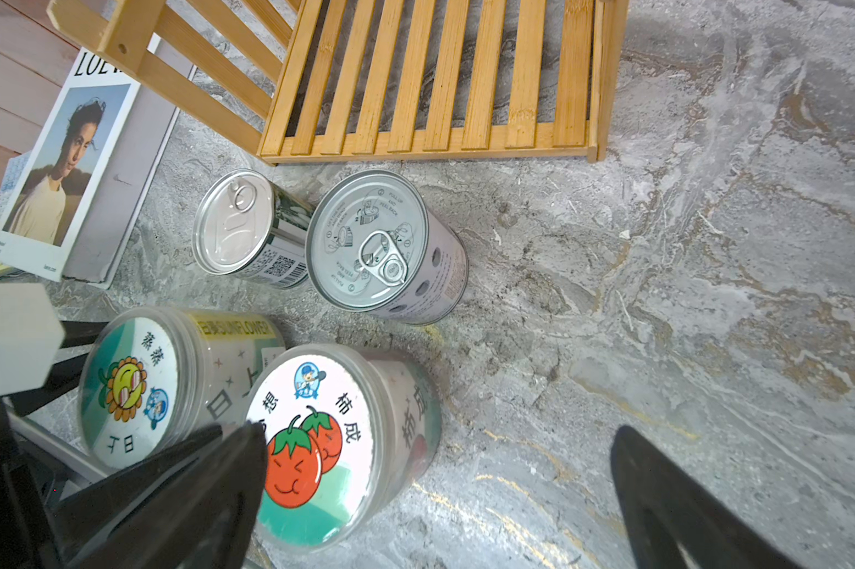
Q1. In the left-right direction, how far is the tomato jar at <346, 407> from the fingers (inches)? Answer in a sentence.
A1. For the fingers to line up with the tomato jar at <346, 407>, the hand should shift 1.7 inches left.

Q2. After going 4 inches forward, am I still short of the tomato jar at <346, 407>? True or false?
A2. false

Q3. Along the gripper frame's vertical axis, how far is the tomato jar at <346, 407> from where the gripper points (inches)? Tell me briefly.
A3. The gripper should go 2.2 inches down.

